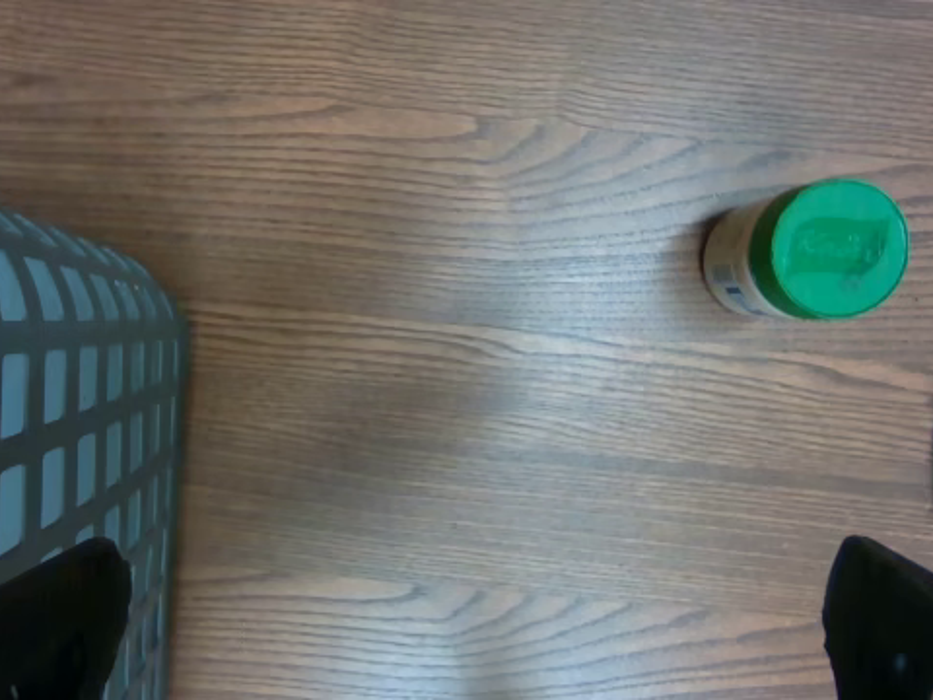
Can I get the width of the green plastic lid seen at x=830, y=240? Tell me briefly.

Around 2.7 inches, I'd say.

